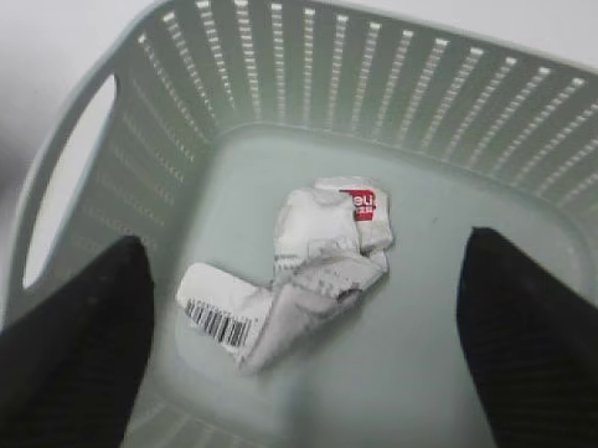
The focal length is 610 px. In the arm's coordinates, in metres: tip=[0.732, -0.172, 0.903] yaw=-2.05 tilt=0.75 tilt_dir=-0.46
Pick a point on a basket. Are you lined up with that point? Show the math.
Basket: at (253, 93)
Where the gripper would land if lowered vertically: (310, 316)
Error right in the image ≈ -0.020 m
Error up in the image ≈ 0.078 m
Image right, in the arm's axes = (cos(yaw), sin(yaw)) = (cos(-2.05), sin(-2.05)) = (-0.461, -0.887)
Image up, in the arm's axes = (-sin(yaw), cos(yaw)) = (0.887, -0.461)
Move = error right · image right + error up · image up = -0.020 · (-0.461, -0.887) + 0.078 · (0.887, -0.461) = (0.078, -0.018) m
Goal = tip + move = (0.732, -0.172) + (0.078, -0.018) = (0.810, -0.190) m
Distance to move = √(0.078² + (-0.018)²) = 0.080 m
Lined up (within 0.02 m)? 0.080 ≥ 0.02, so no
